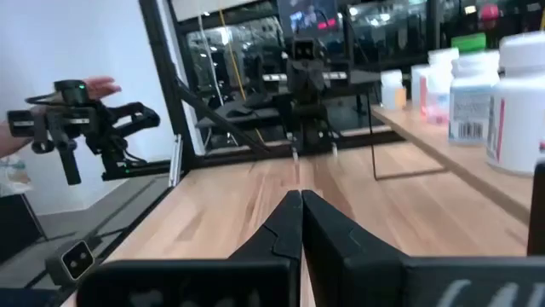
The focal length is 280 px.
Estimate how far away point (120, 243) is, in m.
0.472
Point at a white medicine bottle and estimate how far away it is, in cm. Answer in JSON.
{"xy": [475, 66], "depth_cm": 26.5}
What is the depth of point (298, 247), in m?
0.063
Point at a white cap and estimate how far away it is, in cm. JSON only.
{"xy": [523, 46], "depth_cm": 18.7}
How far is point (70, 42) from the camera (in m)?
2.417
